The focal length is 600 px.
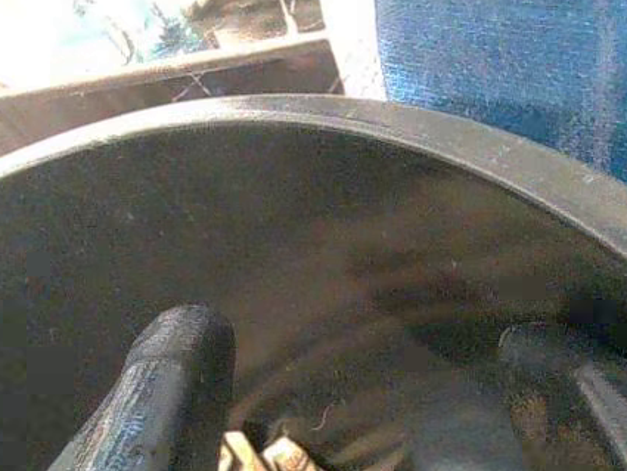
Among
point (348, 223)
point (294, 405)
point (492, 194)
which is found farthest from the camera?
point (294, 405)

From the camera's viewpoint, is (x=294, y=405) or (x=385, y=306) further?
(x=294, y=405)

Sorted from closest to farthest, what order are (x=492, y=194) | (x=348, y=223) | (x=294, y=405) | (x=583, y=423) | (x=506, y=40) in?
(x=583, y=423)
(x=492, y=194)
(x=348, y=223)
(x=506, y=40)
(x=294, y=405)

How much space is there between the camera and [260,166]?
0.489 feet

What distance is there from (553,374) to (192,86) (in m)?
0.401

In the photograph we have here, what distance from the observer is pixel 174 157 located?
15.9cm

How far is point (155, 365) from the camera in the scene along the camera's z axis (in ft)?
0.244

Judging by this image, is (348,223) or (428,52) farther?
(428,52)

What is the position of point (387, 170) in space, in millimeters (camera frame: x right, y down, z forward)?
(15, -13, 124)

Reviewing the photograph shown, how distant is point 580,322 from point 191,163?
0.337 ft

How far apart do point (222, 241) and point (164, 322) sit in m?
0.093

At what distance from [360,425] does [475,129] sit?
0.171 meters

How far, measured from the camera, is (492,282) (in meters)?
0.123

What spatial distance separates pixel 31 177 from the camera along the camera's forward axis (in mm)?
172

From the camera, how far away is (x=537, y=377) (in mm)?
88

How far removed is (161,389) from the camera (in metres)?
0.070

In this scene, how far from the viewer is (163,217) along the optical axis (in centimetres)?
17.8

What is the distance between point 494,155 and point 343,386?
15.4cm

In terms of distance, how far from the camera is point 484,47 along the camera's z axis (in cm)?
20.4

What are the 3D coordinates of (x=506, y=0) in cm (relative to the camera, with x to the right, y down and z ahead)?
(5.8, -7.0, 18.3)

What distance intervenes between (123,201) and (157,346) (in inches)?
4.14

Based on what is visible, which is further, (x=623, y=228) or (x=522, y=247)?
(x=522, y=247)

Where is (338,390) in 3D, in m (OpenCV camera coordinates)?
(0.010, 0.063, 0.239)
